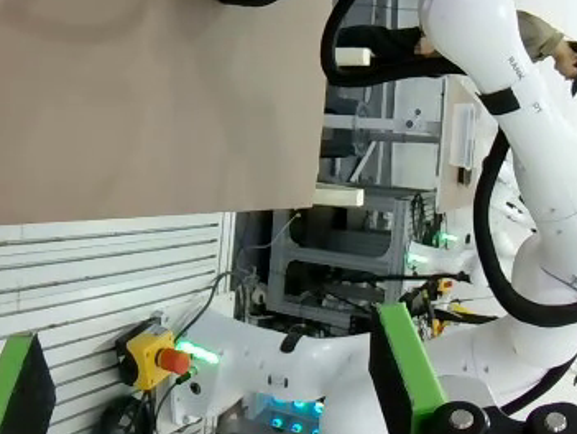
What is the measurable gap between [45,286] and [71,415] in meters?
0.217

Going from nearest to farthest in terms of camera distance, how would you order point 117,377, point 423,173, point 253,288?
1. point 117,377
2. point 253,288
3. point 423,173

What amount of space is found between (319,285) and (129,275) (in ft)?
7.054

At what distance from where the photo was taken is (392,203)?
2785 millimetres

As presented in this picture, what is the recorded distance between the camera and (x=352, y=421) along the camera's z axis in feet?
2.796

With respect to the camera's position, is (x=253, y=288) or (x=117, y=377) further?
(x=253, y=288)

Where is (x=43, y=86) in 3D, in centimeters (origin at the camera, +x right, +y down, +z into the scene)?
(-22.8, -12.2, 51.8)

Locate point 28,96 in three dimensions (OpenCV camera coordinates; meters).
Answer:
(-0.237, -0.110, 0.504)

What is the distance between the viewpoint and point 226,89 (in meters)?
0.817

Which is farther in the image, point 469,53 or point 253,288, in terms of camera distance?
point 253,288

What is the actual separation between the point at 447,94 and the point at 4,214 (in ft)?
7.904

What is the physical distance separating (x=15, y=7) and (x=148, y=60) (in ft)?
0.660

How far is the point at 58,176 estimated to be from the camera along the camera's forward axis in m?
0.556

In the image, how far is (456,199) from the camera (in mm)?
2823

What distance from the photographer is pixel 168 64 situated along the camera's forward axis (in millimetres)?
689

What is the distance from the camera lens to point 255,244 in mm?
2828

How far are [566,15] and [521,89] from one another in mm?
4063

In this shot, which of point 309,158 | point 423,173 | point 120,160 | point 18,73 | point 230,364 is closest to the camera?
point 18,73

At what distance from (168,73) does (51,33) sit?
19.4 centimetres

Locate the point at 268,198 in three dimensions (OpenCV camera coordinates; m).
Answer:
(-0.032, -0.031, 0.980)

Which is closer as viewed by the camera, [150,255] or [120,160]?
[120,160]

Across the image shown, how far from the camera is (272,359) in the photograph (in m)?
0.957

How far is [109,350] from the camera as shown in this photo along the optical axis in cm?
87.0
